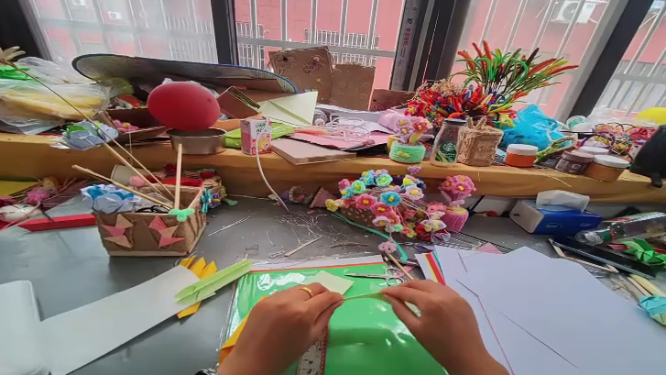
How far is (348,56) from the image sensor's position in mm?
1113

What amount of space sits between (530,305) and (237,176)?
0.582 m

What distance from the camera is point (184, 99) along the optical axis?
543 mm

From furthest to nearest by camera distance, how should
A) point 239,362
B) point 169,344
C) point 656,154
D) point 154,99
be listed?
point 656,154 → point 154,99 → point 169,344 → point 239,362

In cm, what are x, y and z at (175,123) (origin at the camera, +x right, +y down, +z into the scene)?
(-29.1, -16.0, 57.4)

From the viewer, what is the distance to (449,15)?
0.918m

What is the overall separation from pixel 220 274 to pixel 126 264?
0.142 metres

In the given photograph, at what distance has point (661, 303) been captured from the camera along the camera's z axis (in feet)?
1.160

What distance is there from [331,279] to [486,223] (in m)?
0.416

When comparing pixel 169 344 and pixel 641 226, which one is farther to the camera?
pixel 641 226

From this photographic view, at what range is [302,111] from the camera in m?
0.881

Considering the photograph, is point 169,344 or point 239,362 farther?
point 169,344

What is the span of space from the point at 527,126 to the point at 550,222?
0.338 m

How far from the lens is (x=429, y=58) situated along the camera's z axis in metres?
1.002

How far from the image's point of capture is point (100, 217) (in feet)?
1.279

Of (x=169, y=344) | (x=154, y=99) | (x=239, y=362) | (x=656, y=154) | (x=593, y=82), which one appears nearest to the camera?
(x=239, y=362)

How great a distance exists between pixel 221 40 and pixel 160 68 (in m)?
0.307

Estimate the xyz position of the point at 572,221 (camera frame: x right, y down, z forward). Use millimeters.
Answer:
(498, 93, 553)

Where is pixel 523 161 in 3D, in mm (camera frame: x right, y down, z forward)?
(423, -77, 598)

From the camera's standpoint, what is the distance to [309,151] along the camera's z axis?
579mm

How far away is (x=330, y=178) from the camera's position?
22.77 inches

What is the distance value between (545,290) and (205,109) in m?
0.690
